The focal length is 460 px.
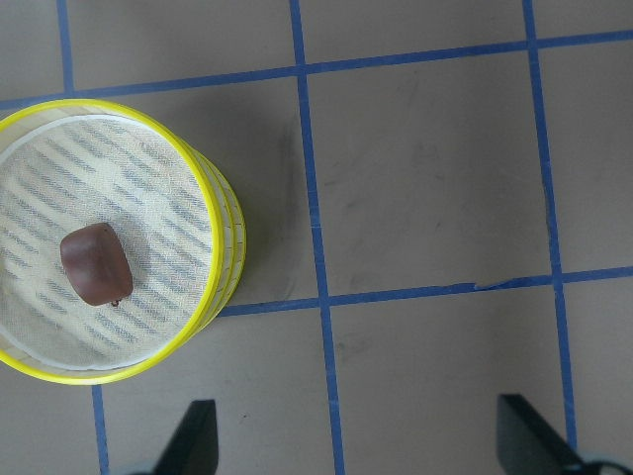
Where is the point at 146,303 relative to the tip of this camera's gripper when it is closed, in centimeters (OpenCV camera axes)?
(-15.9, -0.2, 22.5)

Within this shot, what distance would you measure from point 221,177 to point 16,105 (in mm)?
238

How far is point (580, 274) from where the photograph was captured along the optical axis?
46.4cm

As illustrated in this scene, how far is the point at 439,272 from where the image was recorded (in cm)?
46.6

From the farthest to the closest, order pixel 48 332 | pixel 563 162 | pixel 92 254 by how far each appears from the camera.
pixel 563 162 → pixel 48 332 → pixel 92 254

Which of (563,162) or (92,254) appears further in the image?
(563,162)

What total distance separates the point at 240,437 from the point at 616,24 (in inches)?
22.51

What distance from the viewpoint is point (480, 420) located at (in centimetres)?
46.6

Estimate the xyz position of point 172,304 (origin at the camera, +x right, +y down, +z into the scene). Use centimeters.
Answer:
(-12.6, 5.9, 38.4)

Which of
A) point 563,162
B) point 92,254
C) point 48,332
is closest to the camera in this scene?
point 92,254

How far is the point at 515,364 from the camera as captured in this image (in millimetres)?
465

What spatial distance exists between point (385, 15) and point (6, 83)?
40.0 cm

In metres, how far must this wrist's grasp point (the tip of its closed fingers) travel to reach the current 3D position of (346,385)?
0.323

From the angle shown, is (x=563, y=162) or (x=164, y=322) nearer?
(x=164, y=322)

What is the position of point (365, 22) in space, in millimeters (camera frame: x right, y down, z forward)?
(44, -217, 467)

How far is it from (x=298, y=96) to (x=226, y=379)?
0.300m

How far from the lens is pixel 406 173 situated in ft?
1.531

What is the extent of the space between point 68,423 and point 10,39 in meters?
0.406

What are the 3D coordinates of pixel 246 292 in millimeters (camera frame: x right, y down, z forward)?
(-78, 59, 470)

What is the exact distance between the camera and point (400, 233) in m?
0.467

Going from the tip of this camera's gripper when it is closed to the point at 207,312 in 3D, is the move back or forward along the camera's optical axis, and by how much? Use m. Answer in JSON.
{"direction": "forward", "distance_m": 0.204}

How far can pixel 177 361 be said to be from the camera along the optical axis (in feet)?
1.547

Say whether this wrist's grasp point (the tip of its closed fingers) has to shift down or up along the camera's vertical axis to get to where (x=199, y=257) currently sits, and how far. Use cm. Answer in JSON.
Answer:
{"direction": "up", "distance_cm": 4.1}

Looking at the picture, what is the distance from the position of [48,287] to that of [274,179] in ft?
0.736

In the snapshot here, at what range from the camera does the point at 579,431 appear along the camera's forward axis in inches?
18.26

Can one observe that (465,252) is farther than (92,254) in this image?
Yes

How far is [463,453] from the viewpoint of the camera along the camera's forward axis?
46.6cm
